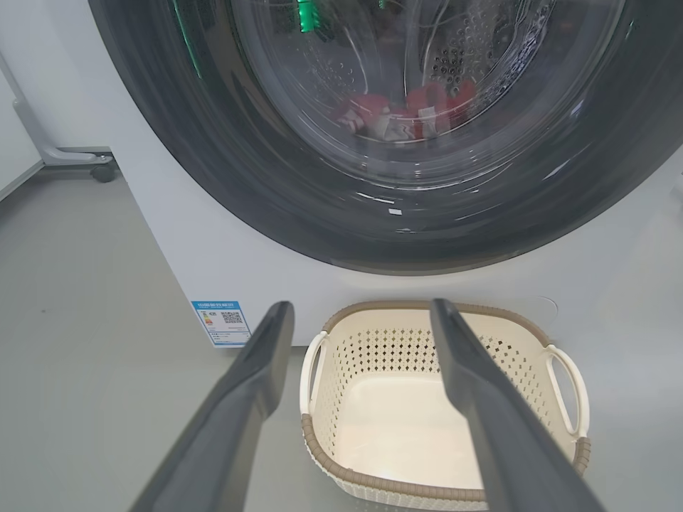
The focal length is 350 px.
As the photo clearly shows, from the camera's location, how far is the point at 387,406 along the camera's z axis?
0.48m

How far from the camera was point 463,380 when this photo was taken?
75 millimetres

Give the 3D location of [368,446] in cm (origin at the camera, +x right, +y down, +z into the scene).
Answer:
(3.4, 24.1, 43.9)

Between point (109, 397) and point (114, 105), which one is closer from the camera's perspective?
point (114, 105)

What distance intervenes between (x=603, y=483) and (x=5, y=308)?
0.99 metres

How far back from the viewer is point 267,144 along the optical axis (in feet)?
0.99

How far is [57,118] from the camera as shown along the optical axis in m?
0.87

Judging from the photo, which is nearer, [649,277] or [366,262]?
[366,262]

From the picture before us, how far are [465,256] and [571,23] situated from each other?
21.8 centimetres

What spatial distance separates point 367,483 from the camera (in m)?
0.28

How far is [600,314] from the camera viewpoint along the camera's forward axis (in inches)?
23.25

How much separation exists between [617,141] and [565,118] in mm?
46

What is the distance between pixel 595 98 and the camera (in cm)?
26.6

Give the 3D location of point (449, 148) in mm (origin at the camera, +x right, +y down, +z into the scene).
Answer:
(108, -107, 346)

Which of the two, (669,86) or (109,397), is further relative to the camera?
(109,397)

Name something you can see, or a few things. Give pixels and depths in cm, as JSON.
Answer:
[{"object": "basket", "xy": [362, 355], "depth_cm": 48.0}]

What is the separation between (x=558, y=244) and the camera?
0.39m

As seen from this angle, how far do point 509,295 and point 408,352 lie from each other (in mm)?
155
